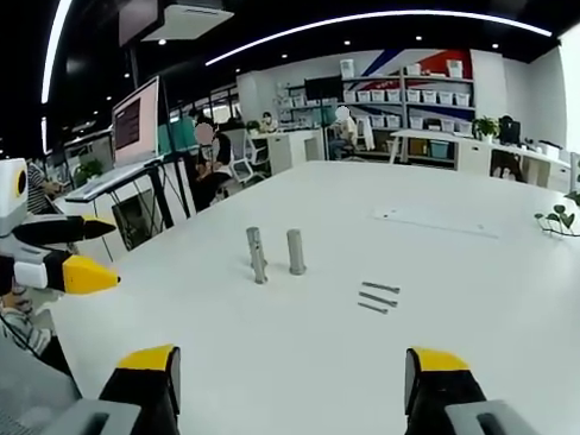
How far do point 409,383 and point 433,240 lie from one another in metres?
0.360

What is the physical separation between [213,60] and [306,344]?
555.6 centimetres

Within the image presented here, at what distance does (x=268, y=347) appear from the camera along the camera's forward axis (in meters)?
0.239

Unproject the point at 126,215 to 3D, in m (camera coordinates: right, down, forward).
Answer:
(-1.540, -0.048, 2.025)

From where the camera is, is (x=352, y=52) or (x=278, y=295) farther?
(x=352, y=52)

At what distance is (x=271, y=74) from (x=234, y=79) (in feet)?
3.071

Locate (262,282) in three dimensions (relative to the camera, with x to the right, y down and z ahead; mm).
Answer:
(-40, 92, 351)

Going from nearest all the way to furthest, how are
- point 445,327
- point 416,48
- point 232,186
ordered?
point 445,327
point 232,186
point 416,48

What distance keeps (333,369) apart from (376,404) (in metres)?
0.057

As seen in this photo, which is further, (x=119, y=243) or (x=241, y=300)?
(x=119, y=243)

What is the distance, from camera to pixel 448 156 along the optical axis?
12.621 feet

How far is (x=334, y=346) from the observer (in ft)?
0.761

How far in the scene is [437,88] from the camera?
153.72 inches

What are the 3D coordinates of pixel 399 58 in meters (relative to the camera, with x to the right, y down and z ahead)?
(2.424, -3.536, 4.351)

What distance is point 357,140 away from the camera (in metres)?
4.504

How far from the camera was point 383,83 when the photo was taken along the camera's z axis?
15.198 ft

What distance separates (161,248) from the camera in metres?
0.485

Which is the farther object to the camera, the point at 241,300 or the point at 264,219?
the point at 264,219

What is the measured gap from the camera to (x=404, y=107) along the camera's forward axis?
431.7 cm

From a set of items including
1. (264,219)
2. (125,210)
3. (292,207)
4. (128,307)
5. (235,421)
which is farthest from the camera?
(125,210)

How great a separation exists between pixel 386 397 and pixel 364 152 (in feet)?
15.376

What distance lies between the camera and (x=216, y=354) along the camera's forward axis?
0.232 m

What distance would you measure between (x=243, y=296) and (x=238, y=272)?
6.2 centimetres
